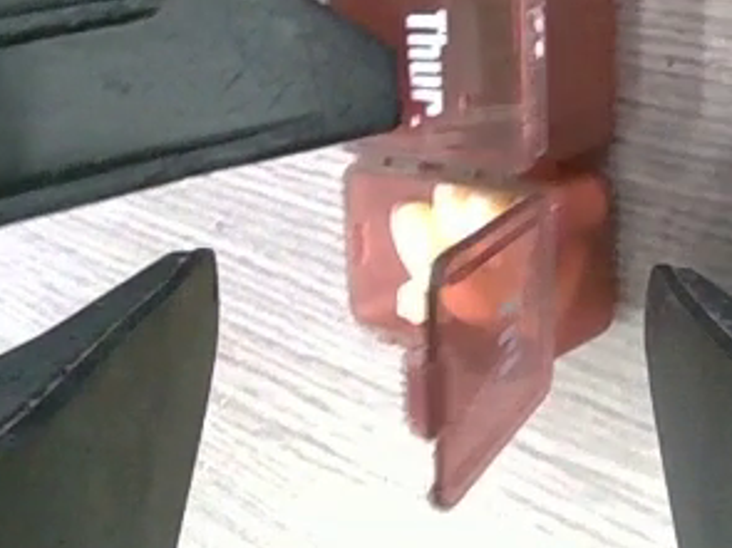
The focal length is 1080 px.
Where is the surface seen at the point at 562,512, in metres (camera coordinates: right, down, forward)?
(0.033, 0.039, 0.180)

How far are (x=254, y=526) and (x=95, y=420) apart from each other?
0.485 feet

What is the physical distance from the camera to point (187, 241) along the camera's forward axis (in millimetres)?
244

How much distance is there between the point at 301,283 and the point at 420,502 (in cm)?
4.8

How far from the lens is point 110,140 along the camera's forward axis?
0.145 meters

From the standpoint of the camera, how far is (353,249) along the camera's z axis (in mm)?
169

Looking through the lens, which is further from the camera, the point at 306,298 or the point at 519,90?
the point at 306,298

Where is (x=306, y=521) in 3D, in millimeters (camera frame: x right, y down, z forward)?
(-12, 52, 234)

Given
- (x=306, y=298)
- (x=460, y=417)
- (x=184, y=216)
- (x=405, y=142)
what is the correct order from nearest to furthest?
1. (x=460, y=417)
2. (x=405, y=142)
3. (x=306, y=298)
4. (x=184, y=216)

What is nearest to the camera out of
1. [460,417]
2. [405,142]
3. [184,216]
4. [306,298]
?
[460,417]

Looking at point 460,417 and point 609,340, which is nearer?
point 460,417

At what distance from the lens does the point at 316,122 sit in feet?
0.486

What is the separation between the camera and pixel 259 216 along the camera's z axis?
0.222 metres

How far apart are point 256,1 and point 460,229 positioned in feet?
0.138

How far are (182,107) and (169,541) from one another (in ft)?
0.183

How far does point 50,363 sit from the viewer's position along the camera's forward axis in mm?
108

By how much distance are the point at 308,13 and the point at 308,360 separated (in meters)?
0.093

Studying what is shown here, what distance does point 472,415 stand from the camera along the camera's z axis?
0.134 metres

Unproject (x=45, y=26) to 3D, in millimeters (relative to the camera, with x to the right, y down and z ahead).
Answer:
(-41, -32, 138)

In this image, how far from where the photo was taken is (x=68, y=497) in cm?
10.1

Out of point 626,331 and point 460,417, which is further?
point 626,331

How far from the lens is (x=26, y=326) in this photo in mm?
311

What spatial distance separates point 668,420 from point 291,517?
0.120 m
